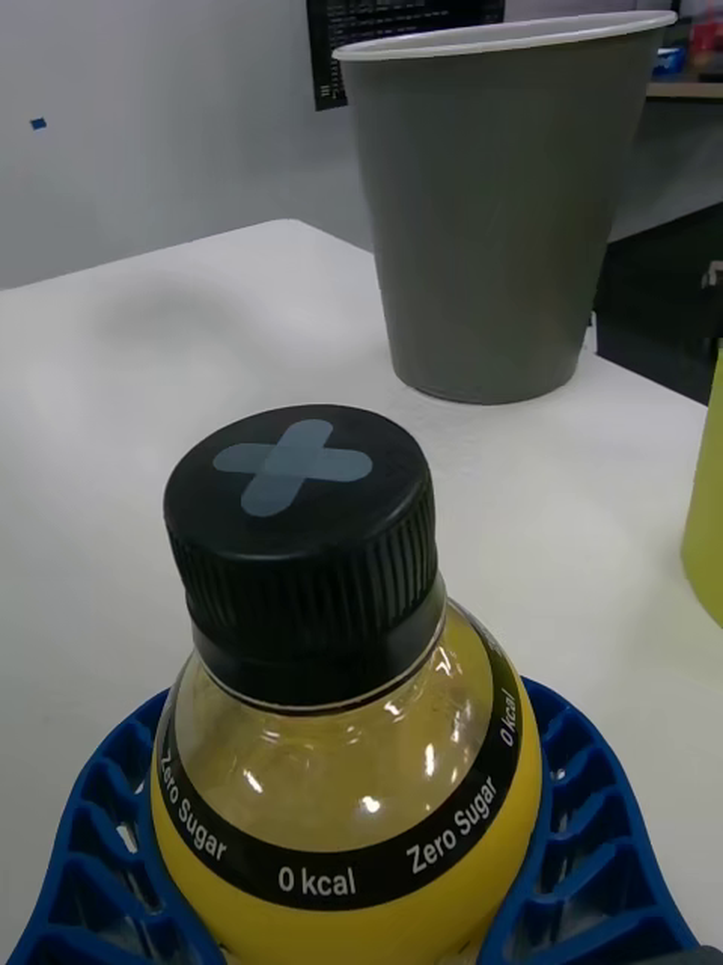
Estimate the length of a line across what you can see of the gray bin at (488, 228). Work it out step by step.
Actual size ≈ 28.7 cm
Edges: (501, 23), (546, 393)
Size in the image = √((546 − 501)² + (393 − 23)²) = 373 px
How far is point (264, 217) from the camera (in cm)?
182.2
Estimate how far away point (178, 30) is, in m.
1.450
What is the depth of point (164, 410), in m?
0.504
